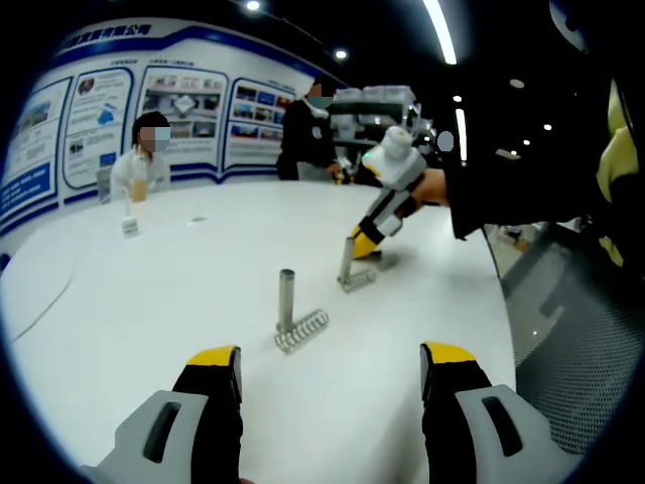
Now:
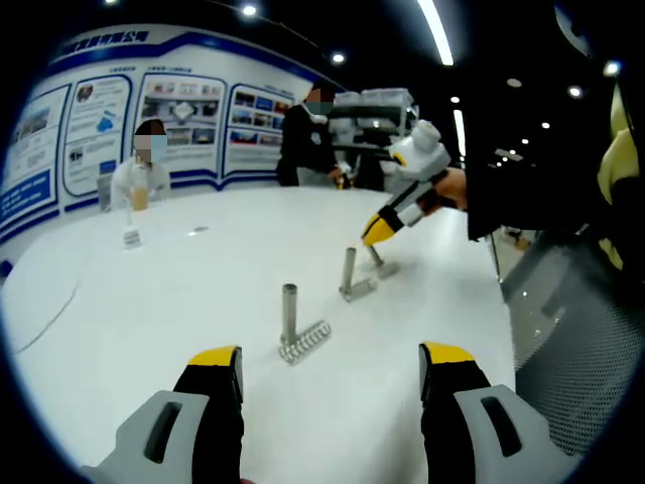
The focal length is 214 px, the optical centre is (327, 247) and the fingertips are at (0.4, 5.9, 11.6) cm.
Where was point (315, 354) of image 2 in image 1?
[312, 343]
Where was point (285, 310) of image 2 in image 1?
[282, 296]
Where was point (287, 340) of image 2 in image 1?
[283, 328]
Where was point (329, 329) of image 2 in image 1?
[326, 318]
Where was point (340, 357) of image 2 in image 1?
[337, 348]
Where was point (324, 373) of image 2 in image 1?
[320, 363]
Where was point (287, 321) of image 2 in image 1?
[284, 308]
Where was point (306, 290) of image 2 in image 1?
[304, 277]
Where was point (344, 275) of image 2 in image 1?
[342, 265]
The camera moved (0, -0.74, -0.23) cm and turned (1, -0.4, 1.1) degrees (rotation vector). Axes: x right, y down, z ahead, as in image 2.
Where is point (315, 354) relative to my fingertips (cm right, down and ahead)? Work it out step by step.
Same point in image 1: (312, 343)
Lens distortion: small
Corrected for the turn = (312, 343) rotated by (-1, 0.4, -1.1) degrees = (315, 348)
Parallax in y = 348 - 354 = -6 px, too small to triangulate
Depth ≈ 16.9 cm
Right of the camera ≈ -1.0 cm
Down from the camera ≈ 9.3 cm
Offset = (right, down, depth) - fingertips = (-1.0, 9.3, 16.9) - (0.4, 5.9, 11.6) = (-1.4, 3.4, 5.3) cm
Is that point where the fingertips would close? no
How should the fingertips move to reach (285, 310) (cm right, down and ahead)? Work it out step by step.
Same point in image 1: (282, 296)
Lens distortion: small
Corrected for the turn = (282, 296) rotated by (-1, 0.4, -1.1) degrees = (284, 301)
Parallax in y = 301 - 310 = -9 px, too small to triangulate
Depth ≈ 16.3 cm
Right of the camera ≈ -3.3 cm
Down from the camera ≈ 5.0 cm
Offset = (right, down, depth) - fingertips = (-3.3, 5.0, 16.3) - (0.4, 5.9, 11.6) = (-3.7, -0.9, 4.7) cm
Is that point where the fingertips would close? no
